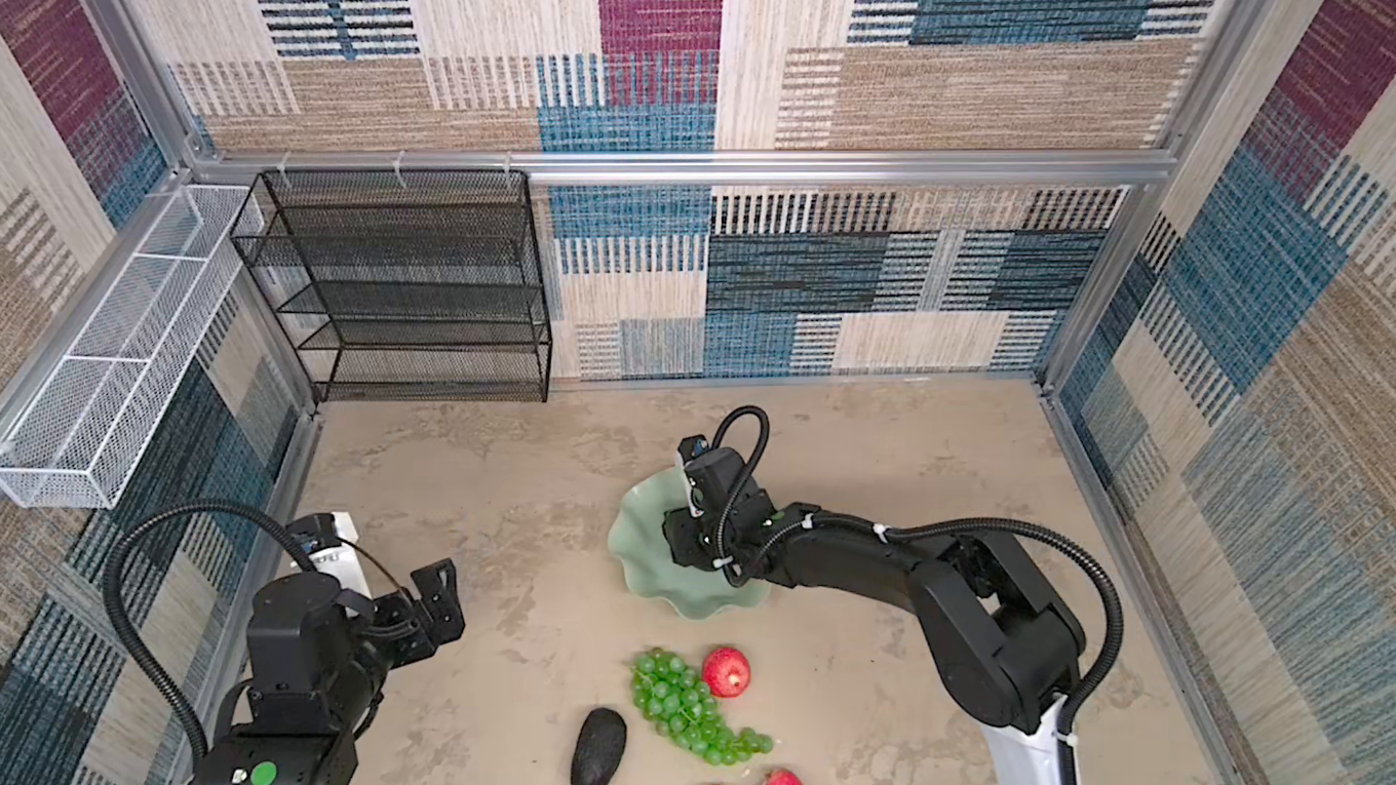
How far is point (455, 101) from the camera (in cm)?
91.4
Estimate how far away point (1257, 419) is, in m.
0.852
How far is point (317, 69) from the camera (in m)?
0.879
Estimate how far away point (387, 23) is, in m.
0.843
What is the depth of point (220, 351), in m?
1.033
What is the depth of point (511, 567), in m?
1.026
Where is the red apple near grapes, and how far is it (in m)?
(727, 671), 0.880 m
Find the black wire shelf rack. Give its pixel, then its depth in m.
(387, 285), 1.122 m
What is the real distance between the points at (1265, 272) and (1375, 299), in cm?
13.9
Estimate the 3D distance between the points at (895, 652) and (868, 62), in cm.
69.3
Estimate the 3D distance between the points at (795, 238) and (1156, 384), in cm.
51.2
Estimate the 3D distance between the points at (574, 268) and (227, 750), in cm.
79.1
